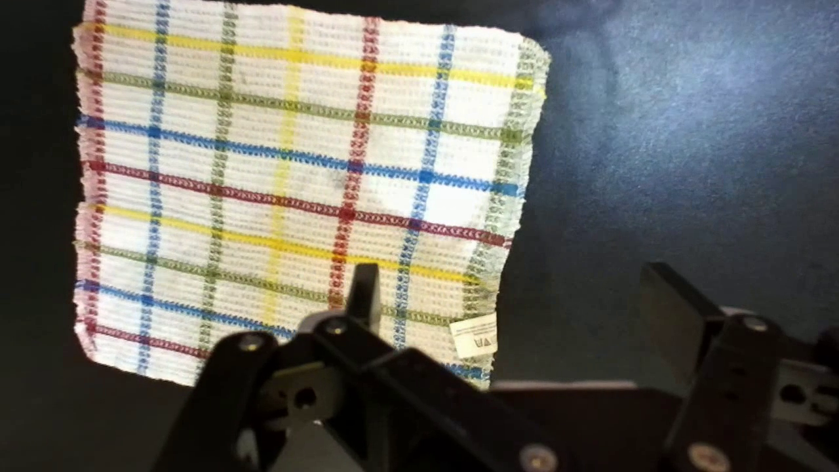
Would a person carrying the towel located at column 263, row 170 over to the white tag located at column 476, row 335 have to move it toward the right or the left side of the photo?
right

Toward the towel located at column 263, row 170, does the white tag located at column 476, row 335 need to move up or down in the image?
up

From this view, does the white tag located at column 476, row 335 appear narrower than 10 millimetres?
nope

